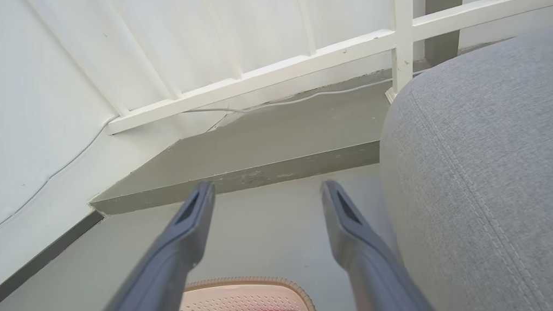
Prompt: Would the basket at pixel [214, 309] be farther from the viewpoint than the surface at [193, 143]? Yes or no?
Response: no

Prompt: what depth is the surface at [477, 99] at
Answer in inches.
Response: 10.5 in

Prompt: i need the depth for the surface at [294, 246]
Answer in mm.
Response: 585 mm

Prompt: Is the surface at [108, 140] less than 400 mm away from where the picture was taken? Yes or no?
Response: no

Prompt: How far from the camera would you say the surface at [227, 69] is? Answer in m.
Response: 0.941 m

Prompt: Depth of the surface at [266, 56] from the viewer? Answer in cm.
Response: 91.4 cm

